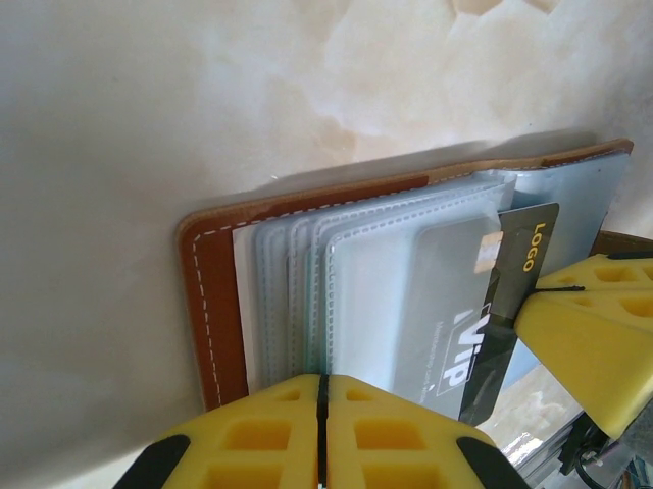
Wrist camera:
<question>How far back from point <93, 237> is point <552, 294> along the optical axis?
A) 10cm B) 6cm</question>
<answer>B</answer>
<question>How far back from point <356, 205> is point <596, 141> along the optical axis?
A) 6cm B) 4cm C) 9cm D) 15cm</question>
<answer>A</answer>
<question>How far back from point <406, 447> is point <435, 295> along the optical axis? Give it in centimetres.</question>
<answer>3cm</answer>
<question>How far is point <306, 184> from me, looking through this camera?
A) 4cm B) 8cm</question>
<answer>B</answer>
